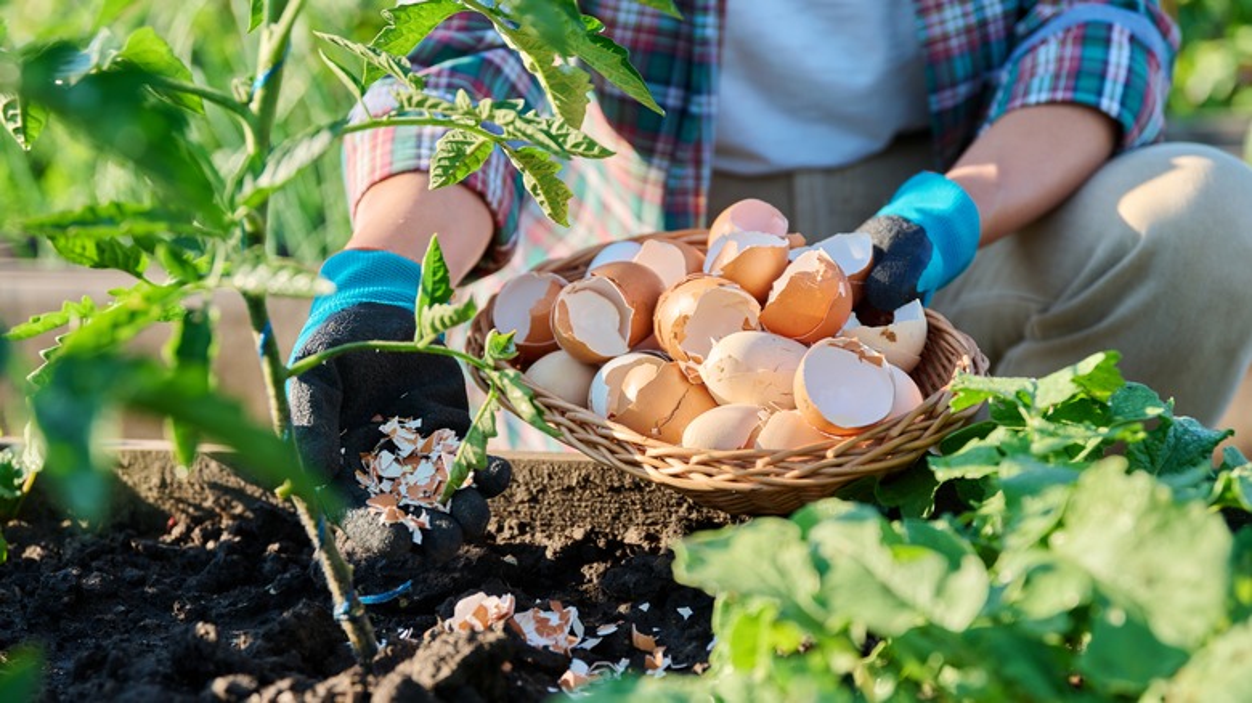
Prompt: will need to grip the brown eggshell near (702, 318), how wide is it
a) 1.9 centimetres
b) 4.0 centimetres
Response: b

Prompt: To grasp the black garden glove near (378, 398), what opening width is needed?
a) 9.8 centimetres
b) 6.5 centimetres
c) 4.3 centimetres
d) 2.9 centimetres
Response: a

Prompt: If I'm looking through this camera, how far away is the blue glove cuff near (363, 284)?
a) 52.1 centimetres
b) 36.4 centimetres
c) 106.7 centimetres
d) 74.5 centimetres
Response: c

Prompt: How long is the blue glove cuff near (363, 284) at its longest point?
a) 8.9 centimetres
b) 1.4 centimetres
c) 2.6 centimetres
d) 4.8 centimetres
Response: a

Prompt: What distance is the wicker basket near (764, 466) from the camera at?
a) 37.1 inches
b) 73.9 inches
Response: a

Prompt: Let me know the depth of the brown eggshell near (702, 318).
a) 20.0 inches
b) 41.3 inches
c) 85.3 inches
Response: b

